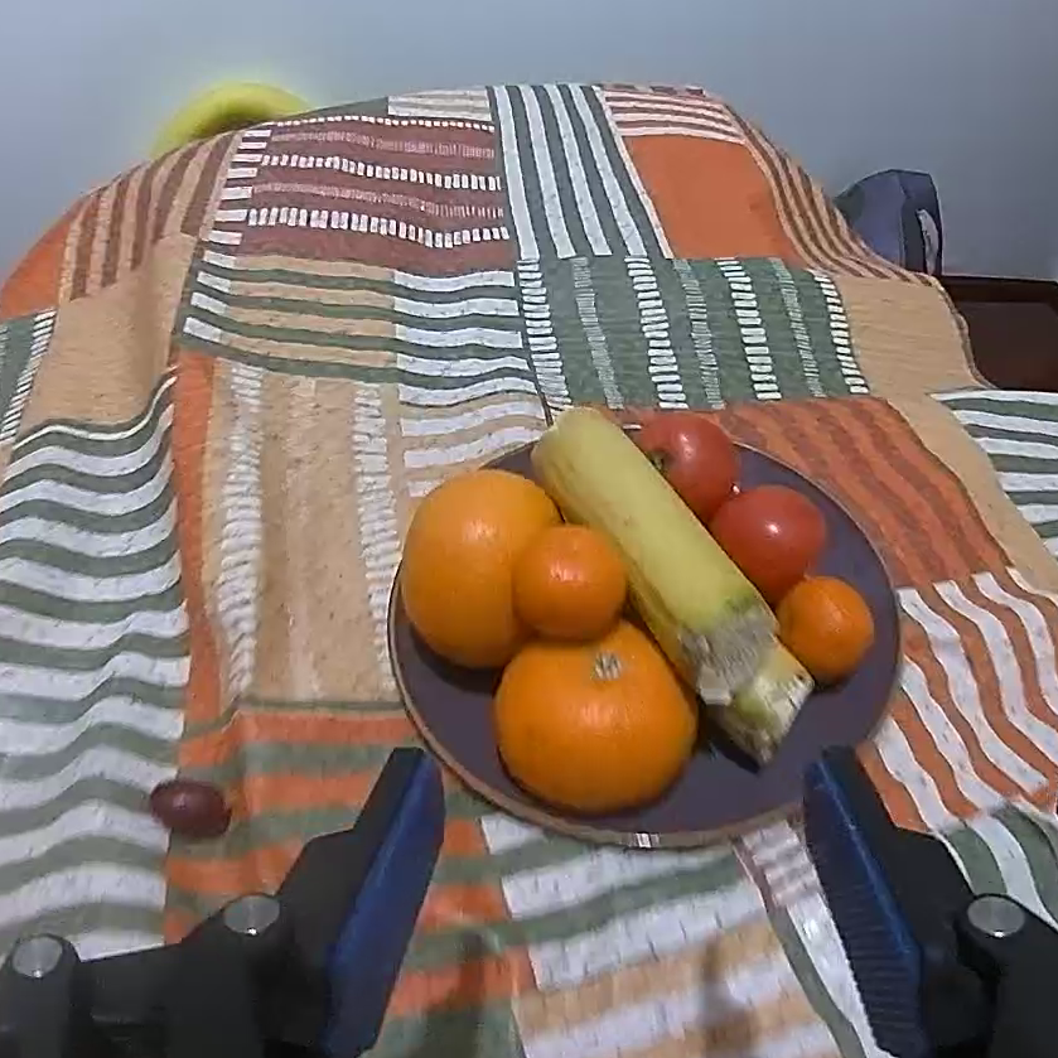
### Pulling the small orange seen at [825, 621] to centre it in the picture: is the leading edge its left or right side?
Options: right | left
left

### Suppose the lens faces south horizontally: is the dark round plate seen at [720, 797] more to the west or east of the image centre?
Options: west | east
west

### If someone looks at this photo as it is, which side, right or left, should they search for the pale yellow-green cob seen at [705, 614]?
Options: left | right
right

